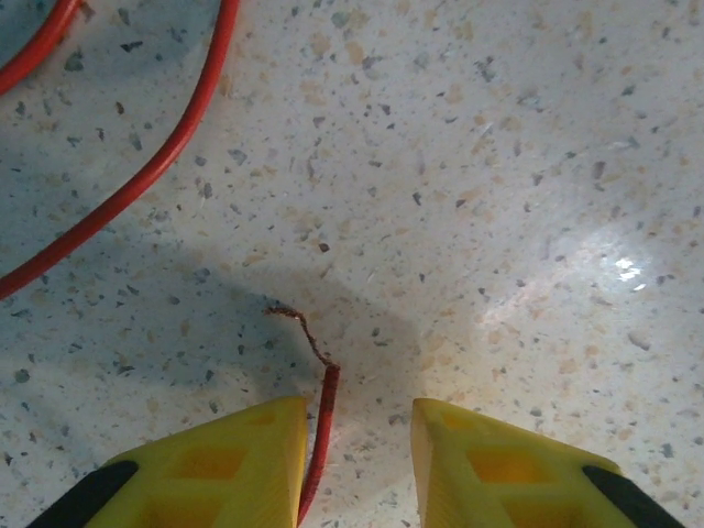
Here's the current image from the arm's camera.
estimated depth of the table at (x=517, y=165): 87 millimeters
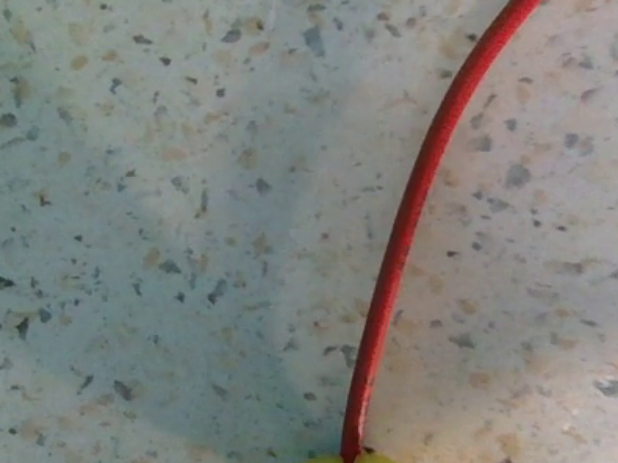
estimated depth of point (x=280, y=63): 91 millimeters
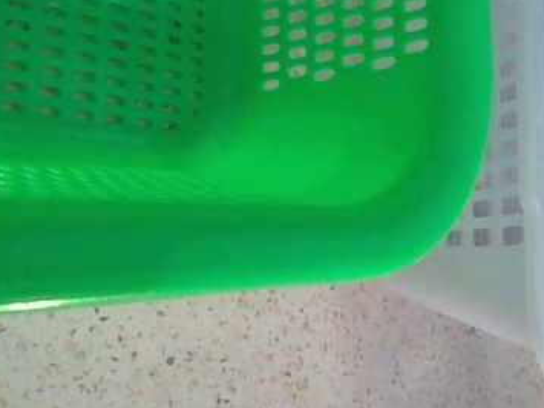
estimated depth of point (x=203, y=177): 222 millimeters
